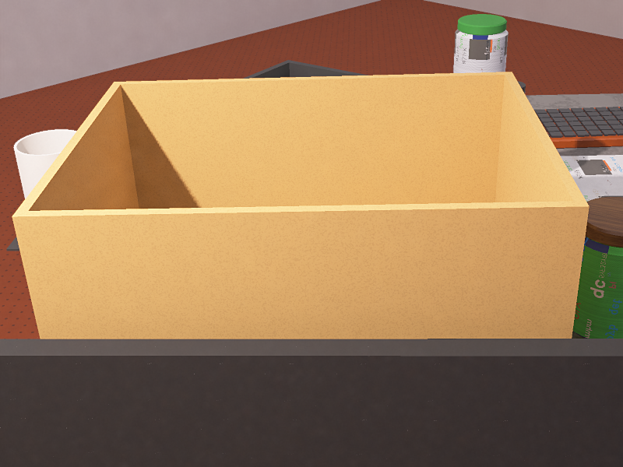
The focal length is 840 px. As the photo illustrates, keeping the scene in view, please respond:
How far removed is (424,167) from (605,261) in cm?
21.3

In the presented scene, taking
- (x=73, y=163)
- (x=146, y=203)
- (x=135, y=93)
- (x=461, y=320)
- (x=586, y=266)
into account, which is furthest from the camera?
(x=146, y=203)

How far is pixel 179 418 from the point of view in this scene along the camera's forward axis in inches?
24.12

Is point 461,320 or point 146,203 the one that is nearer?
point 461,320

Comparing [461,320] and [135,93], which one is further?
[135,93]

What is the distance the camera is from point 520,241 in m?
0.589

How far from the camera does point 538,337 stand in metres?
0.627

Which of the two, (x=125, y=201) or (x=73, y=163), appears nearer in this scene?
(x=73, y=163)

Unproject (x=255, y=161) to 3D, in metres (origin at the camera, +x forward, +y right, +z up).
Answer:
(0.885, -0.058, 0.075)

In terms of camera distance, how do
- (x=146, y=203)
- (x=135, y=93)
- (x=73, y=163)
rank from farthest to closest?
(x=146, y=203) → (x=135, y=93) → (x=73, y=163)

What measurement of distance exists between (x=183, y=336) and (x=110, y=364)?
6.5cm

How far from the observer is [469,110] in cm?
85.1

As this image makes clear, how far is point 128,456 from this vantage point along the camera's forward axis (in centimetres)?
63.3

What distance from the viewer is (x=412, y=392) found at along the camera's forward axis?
59.1 centimetres

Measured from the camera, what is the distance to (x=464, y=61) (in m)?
1.301

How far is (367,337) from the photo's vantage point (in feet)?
2.074

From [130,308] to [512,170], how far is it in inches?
15.15

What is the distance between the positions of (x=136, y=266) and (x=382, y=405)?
0.664ft

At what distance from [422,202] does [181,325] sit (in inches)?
14.14

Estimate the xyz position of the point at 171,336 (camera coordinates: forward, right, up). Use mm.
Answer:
(638, -106, -78)

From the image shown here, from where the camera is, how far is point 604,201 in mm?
800

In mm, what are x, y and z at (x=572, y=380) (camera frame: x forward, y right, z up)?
(579, 179, -101)

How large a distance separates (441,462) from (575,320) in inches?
10.17
